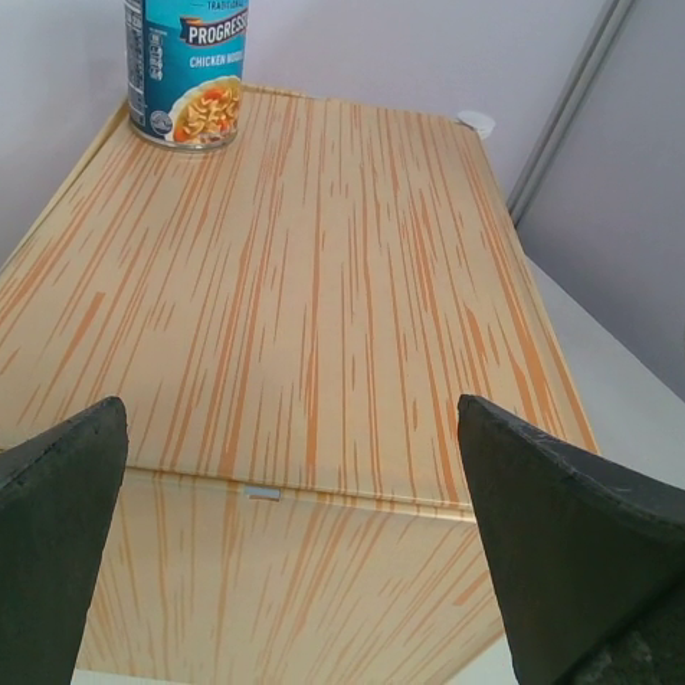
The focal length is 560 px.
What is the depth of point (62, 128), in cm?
56.9
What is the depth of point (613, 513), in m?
0.076
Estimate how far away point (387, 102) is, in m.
0.728
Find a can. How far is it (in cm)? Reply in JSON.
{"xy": [184, 38], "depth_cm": 36.7}
